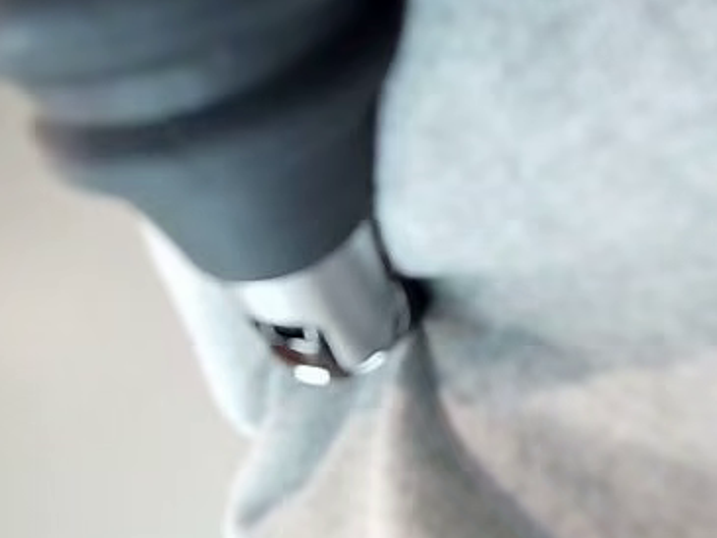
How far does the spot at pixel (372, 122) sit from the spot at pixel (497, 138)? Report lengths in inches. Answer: 0.8 inches
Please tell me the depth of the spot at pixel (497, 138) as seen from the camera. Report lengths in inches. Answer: 3.4 inches
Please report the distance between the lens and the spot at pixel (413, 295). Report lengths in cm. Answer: 10.1 centimetres
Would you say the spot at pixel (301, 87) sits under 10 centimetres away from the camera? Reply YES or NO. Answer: YES
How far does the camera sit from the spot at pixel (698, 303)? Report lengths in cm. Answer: 6.9 centimetres
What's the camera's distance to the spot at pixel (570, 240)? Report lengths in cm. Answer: 8.4 centimetres
